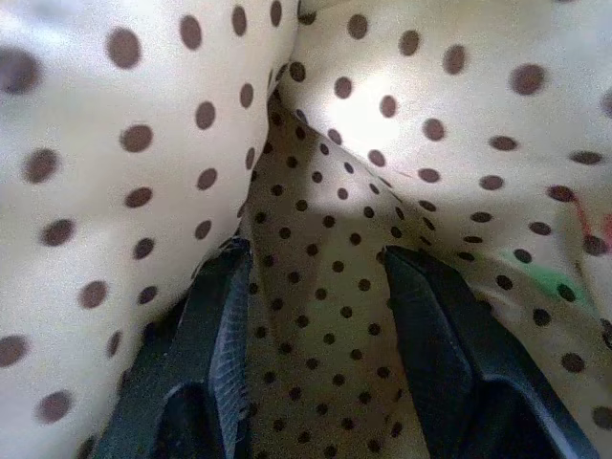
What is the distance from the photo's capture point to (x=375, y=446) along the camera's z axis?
4.06 inches

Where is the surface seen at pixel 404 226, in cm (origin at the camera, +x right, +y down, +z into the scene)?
(2.8, -0.1, 10.4)

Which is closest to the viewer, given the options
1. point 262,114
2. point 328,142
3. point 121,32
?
point 121,32

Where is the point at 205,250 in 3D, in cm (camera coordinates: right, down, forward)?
(-1.9, 0.4, 7.6)

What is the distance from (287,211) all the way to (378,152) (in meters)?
0.039

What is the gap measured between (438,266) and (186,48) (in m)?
0.066

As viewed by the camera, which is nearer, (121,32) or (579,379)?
(121,32)

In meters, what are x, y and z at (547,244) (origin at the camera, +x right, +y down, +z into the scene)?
(0.048, 0.003, 0.073)

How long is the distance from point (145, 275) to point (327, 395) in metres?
0.068

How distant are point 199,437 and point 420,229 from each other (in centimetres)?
6.7

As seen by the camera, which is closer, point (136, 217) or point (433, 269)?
point (136, 217)

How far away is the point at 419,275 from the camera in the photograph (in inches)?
3.20

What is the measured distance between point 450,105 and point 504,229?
0.028m

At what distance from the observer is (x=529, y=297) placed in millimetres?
81

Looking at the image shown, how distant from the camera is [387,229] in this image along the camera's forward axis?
107mm

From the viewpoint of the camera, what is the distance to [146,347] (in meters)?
0.068

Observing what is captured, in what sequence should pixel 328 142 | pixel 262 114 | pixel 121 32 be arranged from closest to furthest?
1. pixel 121 32
2. pixel 262 114
3. pixel 328 142

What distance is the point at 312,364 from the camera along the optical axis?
0.361ft

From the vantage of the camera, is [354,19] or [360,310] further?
[360,310]

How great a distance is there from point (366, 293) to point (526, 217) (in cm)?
4.9

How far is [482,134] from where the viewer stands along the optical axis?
0.067 metres

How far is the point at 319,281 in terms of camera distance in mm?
111

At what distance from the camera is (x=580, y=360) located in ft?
0.250
